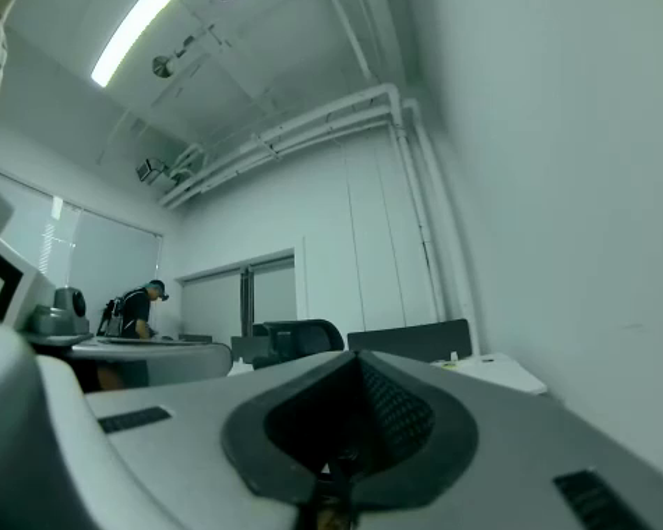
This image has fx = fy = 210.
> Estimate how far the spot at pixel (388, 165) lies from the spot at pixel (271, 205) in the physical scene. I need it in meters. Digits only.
1.26
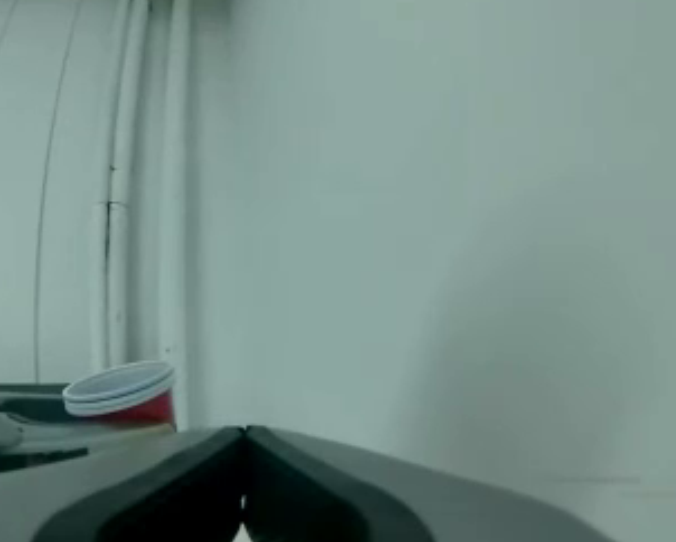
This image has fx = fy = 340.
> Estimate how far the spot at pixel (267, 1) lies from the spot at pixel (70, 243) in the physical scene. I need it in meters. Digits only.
1.06
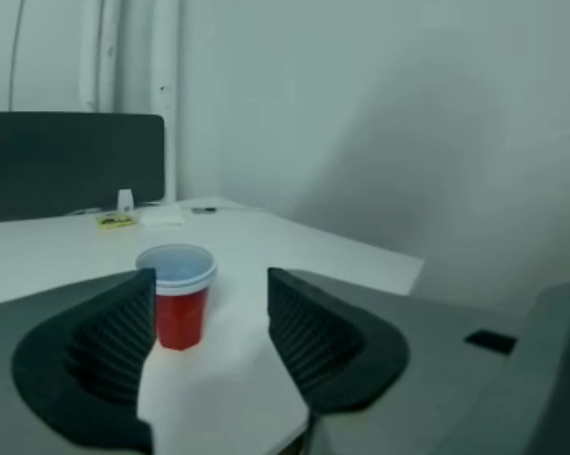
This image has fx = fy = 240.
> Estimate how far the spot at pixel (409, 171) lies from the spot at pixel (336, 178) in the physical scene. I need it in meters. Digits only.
0.17
